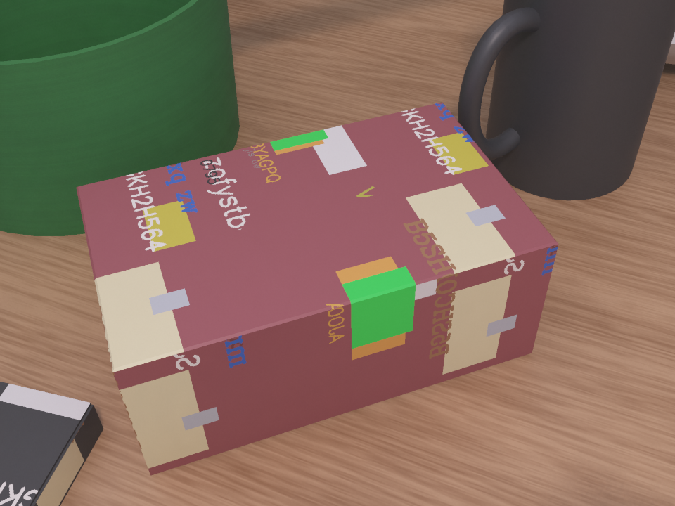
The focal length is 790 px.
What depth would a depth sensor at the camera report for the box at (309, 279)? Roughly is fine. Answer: Its depth is about 11 inches.
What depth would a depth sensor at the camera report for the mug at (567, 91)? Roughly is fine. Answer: Its depth is about 14 inches.
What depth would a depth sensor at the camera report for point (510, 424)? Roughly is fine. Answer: Its depth is about 12 inches.
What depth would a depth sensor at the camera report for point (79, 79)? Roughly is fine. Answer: Its depth is about 13 inches.
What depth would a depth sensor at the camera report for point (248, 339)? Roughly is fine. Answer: Its depth is about 10 inches.
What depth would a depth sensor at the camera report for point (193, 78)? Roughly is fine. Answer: Its depth is about 14 inches.
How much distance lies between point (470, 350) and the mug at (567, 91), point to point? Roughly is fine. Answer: Looks like 5 inches.
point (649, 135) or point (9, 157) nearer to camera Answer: The closer one is point (9, 157).
